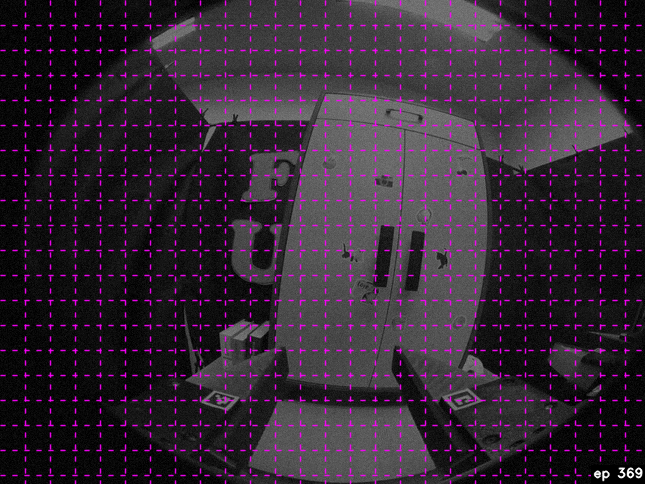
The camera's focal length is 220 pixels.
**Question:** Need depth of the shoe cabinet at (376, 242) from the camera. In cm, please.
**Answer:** 46.4

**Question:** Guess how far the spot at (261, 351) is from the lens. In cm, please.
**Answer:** 48.3

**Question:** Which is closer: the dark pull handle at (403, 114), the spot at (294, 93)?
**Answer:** dark pull handle at (403, 114)

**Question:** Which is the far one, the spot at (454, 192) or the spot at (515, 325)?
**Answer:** spot at (515, 325)

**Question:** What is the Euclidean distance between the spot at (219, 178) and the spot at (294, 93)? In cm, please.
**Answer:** 74.2

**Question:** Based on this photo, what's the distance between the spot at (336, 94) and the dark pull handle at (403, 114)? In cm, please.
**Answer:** 21.5

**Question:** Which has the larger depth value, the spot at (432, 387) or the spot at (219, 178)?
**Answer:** spot at (219, 178)

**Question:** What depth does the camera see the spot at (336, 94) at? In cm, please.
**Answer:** 50.9

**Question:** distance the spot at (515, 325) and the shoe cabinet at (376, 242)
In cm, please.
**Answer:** 128.9

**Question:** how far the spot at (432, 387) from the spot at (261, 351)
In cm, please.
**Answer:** 52.1

